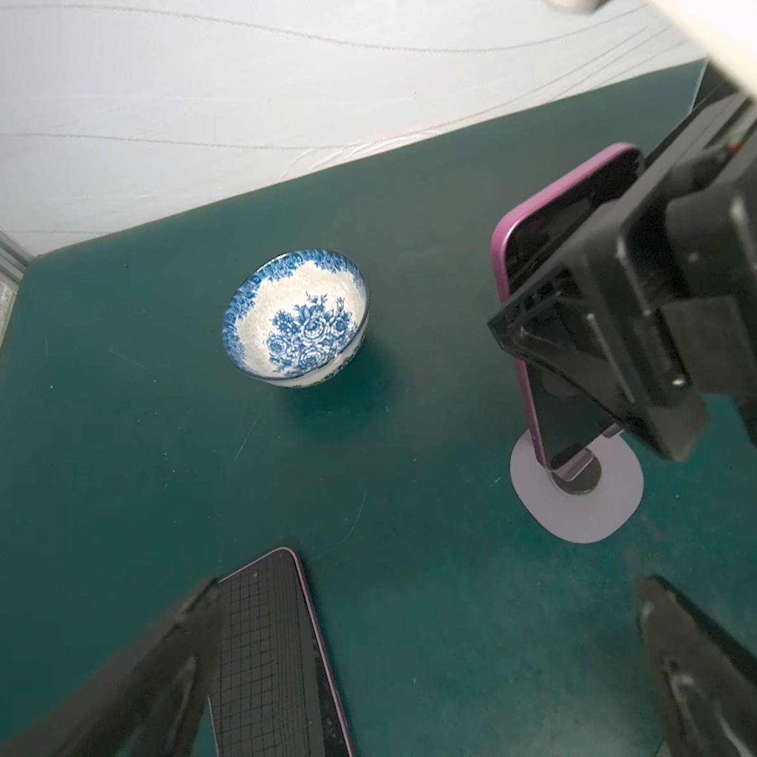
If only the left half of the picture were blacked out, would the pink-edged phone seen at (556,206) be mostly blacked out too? no
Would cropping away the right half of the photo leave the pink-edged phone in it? no
